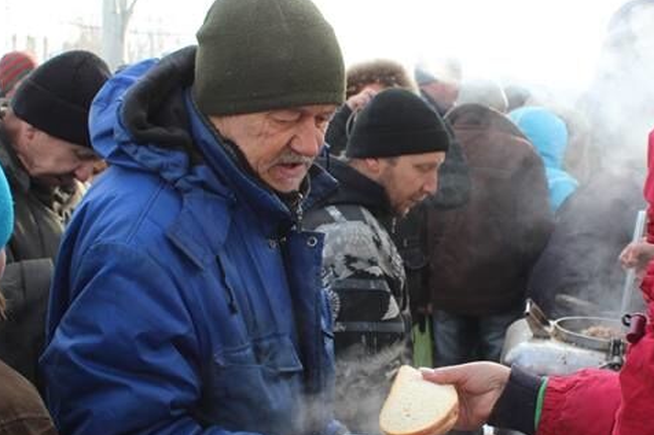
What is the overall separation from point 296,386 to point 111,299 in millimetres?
502

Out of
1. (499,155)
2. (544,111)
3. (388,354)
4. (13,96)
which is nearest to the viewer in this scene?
(388,354)

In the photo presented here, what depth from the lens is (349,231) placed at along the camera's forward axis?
3.36 metres

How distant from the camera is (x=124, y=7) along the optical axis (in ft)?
76.0

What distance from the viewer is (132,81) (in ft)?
7.97

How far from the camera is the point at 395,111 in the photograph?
12.4ft

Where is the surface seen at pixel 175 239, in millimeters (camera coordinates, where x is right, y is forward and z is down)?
(-307, 2079, 46)

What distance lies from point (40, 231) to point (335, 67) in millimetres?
1687

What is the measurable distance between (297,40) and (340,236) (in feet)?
3.73

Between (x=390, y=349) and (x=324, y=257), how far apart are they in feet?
1.23

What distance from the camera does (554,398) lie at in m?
2.35

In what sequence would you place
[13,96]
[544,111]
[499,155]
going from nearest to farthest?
[13,96]
[499,155]
[544,111]

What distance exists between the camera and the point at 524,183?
549 centimetres

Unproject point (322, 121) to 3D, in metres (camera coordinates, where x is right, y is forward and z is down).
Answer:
(-0.01, 2.41, -0.23)

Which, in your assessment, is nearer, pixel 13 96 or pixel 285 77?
pixel 285 77

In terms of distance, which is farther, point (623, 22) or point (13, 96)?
point (623, 22)

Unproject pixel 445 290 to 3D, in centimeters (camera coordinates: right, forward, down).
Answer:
(66, 551, 40)

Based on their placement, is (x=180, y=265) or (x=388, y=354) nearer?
(x=180, y=265)

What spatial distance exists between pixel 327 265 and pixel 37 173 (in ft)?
3.96

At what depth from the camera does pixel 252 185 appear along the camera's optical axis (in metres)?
2.22

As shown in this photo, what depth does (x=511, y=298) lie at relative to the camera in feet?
18.1

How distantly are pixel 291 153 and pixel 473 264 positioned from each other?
10.7 feet

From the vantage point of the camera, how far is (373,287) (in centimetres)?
326
